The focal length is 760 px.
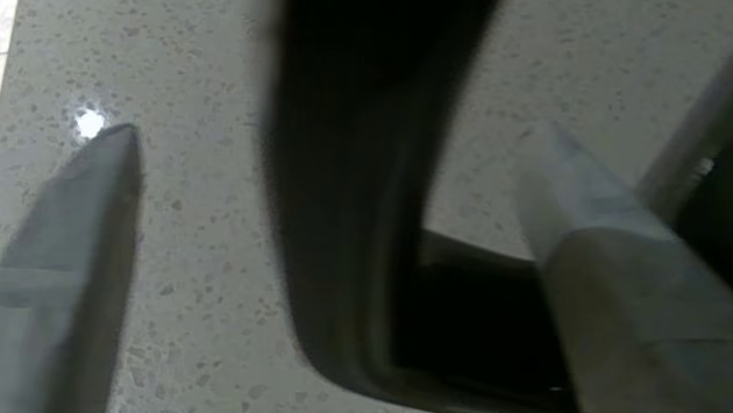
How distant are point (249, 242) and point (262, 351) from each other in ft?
0.124

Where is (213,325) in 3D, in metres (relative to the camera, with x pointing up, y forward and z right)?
(-0.038, 0.238, -0.049)

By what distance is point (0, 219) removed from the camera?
10.05 inches

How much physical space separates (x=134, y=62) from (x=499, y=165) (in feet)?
0.470

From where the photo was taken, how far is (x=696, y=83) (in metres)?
0.278

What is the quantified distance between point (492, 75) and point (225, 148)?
10.0 cm

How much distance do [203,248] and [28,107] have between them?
0.095 m

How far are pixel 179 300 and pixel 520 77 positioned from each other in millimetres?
143

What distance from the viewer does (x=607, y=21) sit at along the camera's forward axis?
0.291 m

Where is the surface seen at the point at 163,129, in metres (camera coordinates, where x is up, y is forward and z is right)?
(0.028, 0.272, -0.076)

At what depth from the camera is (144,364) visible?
23.1 centimetres

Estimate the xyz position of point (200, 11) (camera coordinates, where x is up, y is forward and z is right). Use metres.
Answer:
(0.079, 0.299, -0.068)

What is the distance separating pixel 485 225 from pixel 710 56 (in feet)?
0.340

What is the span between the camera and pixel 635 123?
271mm

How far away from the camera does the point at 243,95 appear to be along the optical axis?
0.917ft

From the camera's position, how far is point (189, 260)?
248mm

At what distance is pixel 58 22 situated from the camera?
0.294 metres

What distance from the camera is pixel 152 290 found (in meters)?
0.243
